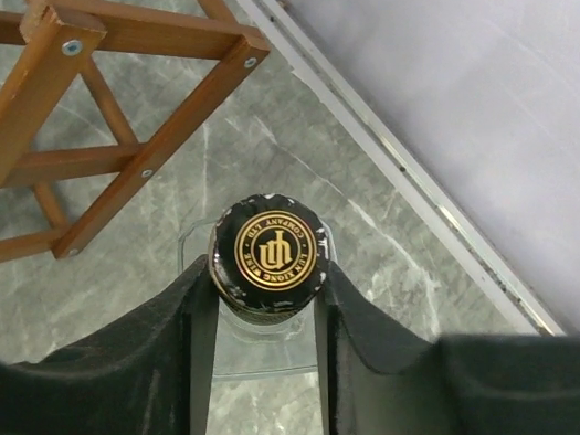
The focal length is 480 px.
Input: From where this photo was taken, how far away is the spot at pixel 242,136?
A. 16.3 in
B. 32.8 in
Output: A. 16.3 in
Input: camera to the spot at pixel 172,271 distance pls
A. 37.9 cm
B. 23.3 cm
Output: A. 37.9 cm
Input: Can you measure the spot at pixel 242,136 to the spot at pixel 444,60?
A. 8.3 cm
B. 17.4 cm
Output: B. 17.4 cm
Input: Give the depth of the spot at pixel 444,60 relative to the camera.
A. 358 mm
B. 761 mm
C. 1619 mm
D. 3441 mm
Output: A. 358 mm
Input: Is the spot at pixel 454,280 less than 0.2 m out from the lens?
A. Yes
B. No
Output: B. No
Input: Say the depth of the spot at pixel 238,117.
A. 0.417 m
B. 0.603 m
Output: A. 0.417 m
